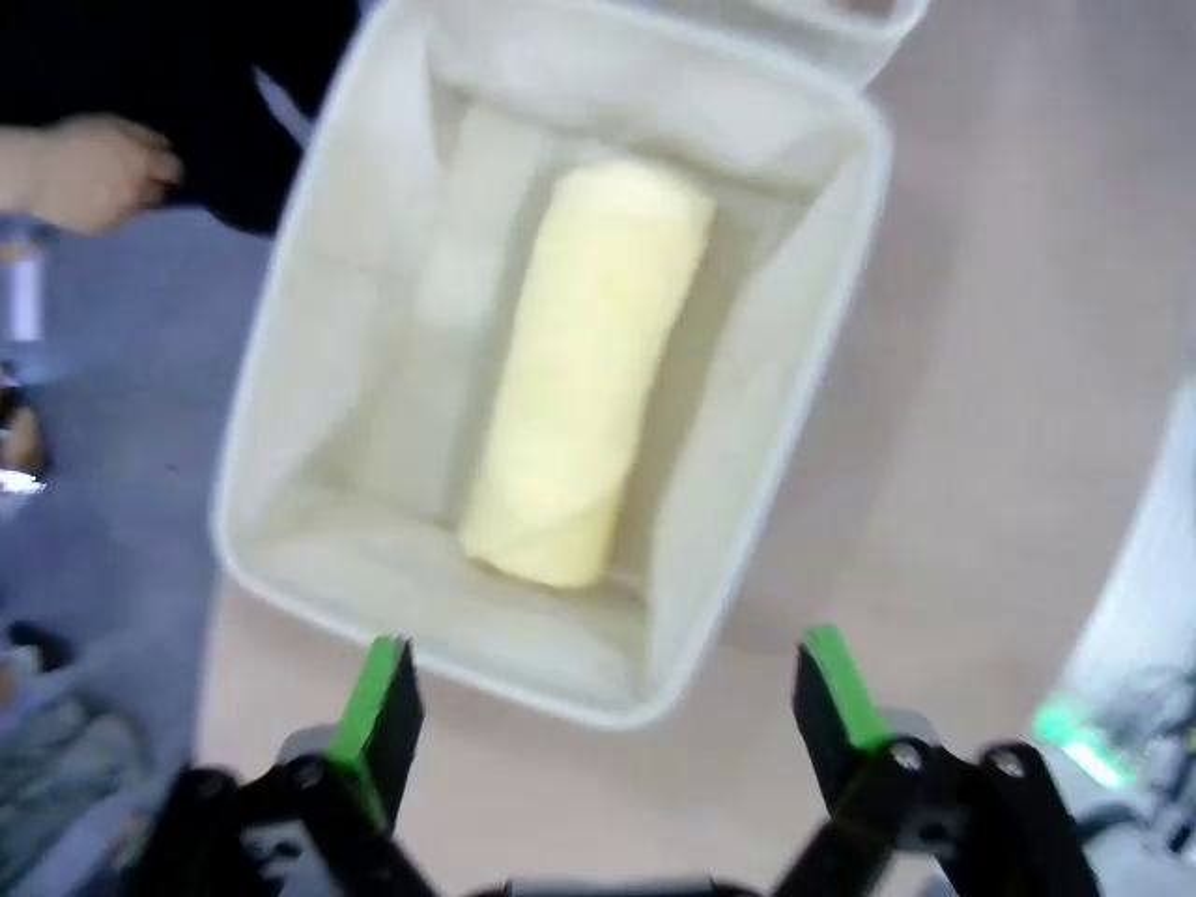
Before the grasp: does the pale yellow towel roll @ (621, 242) fit within a 7 in grip aperture? Return a boolean.
Answer: True
Length of the pale yellow towel roll @ (621, 242)? Reply in plain English.
Answer: The longest visible dimension of the pale yellow towel roll @ (621, 242) is 8.5 in.
Estimate the camera's range to the pale yellow towel roll @ (621, 242). Reply in plain English.
Answer: The range from the camera to the pale yellow towel roll @ (621, 242) is 12.0 in.
